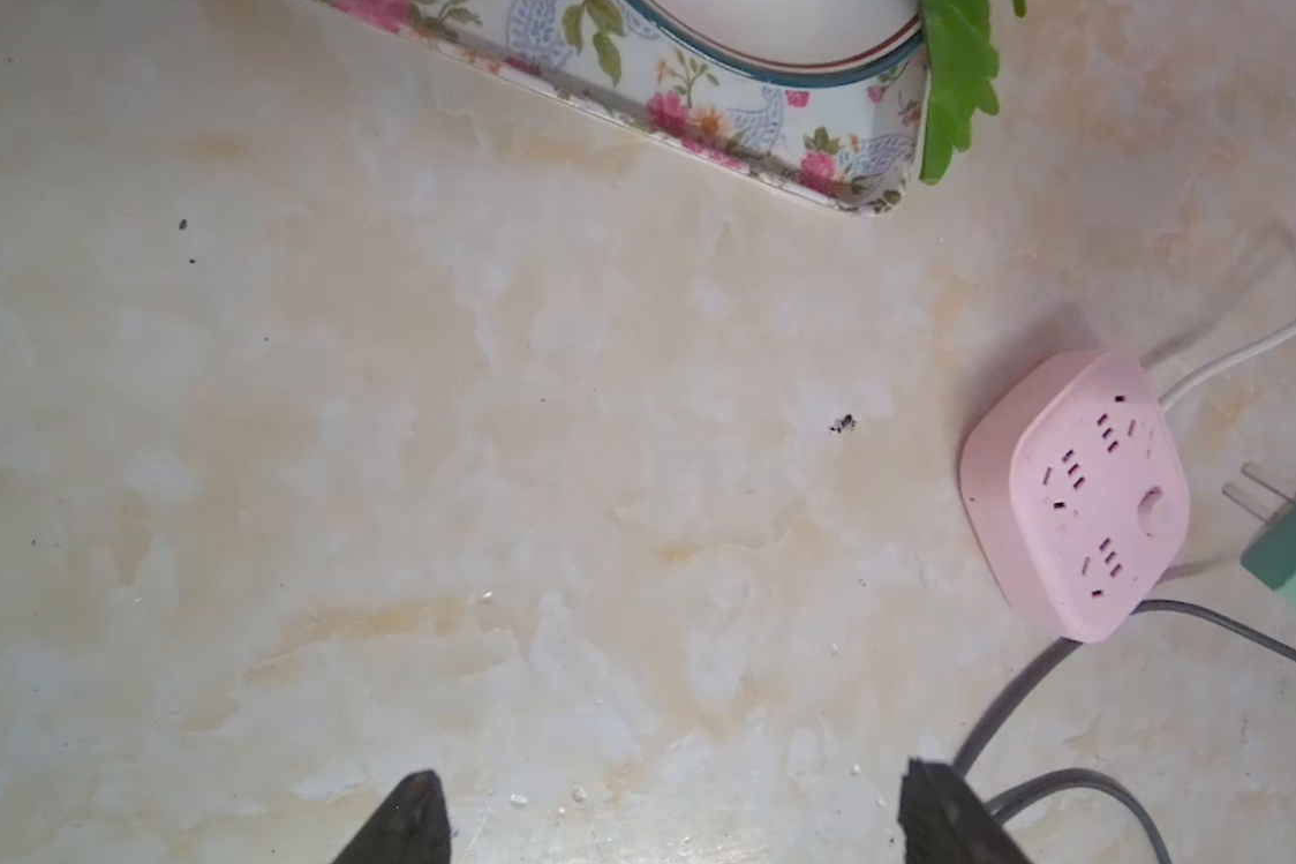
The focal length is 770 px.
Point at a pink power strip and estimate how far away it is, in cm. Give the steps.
Position in the image: (1069, 467)
Opposite edges: (1028, 375), (1127, 616)
Size in pixels = √((1127 - 1028)² + (616 - 375)²) = 261 px
Physical size ≈ 10.4 cm
Depth = focal length × physical size / size in pixels = 770 × 10.4 / 261 = 30.7 cm
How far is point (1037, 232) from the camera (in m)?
0.35
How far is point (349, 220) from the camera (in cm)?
22.4
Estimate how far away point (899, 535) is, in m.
0.31
